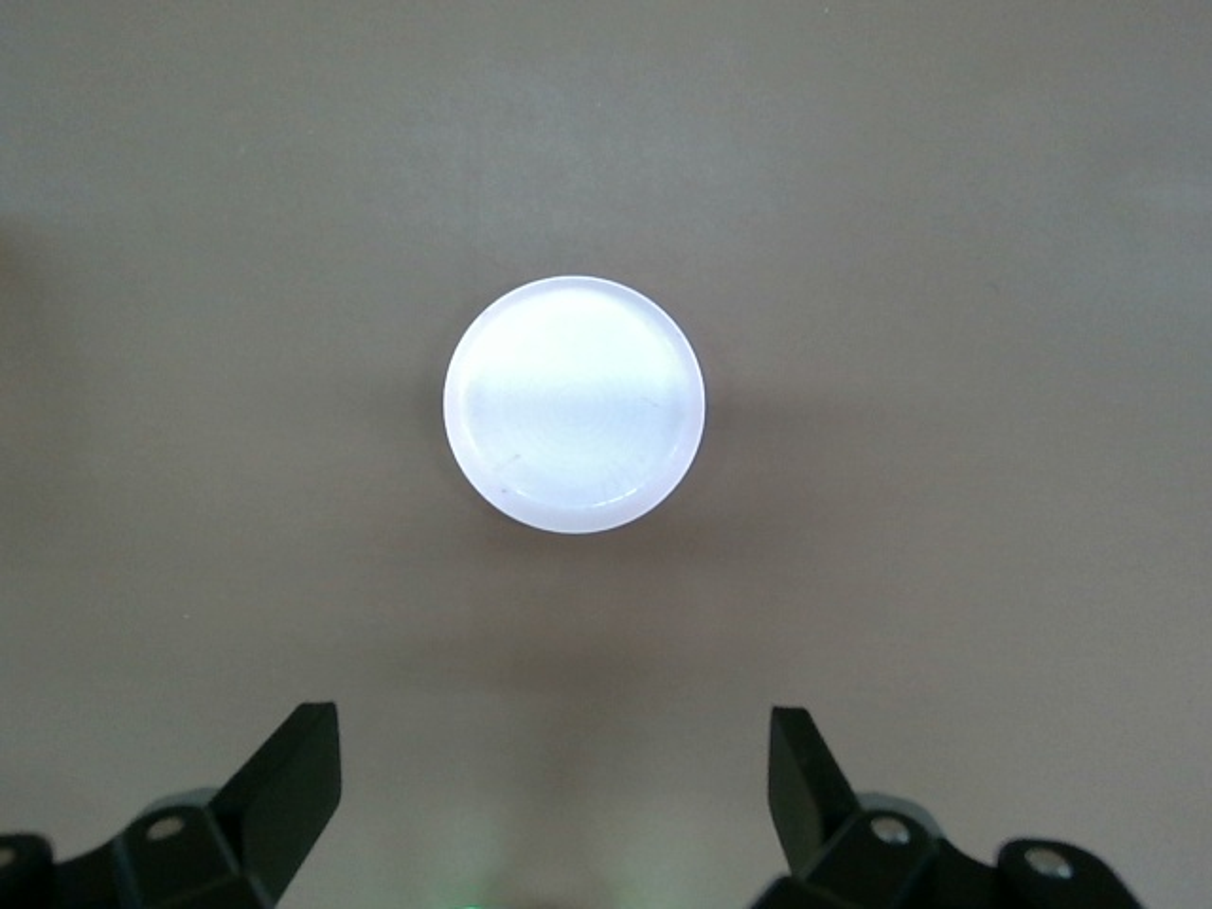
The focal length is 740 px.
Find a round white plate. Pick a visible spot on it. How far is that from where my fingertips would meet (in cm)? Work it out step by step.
Where the fingertips would meet: pixel (562, 724), depth ≈ 16.4 cm
Round white plate: pixel (574, 404), depth ≈ 52.6 cm
Forward = object depth − fingertip depth = 52.6 − 16.4 = 36.2 cm
Right of the fingertips ≈ -1.5 cm
Down from the fingertips ≈ -9.8 cm
Distance = √(forward² + right² + down²) = √(36.2² + (-1.5)² + (-9.8)²) = 37.5 cm
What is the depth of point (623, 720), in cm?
59.6
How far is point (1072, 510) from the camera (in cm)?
56.4
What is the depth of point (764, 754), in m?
0.607
